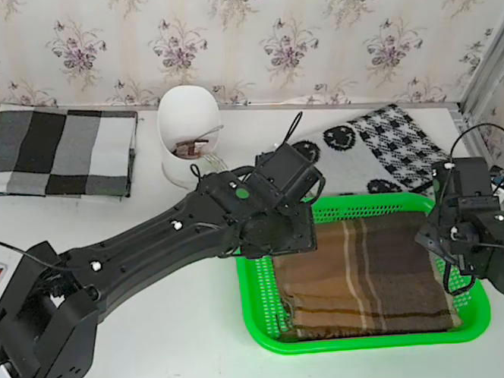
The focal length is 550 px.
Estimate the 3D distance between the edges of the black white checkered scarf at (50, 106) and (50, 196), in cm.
22.2
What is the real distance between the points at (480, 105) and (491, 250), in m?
0.78
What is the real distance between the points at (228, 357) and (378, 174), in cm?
45.3
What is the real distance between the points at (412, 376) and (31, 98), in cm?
93.2
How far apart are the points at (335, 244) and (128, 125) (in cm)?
49.3
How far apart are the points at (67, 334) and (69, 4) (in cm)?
76.1
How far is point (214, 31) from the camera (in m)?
1.13
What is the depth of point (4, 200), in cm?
107.5
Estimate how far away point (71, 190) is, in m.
1.07
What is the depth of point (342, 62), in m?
1.21
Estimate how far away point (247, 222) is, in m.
0.60
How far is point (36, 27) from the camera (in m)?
1.12
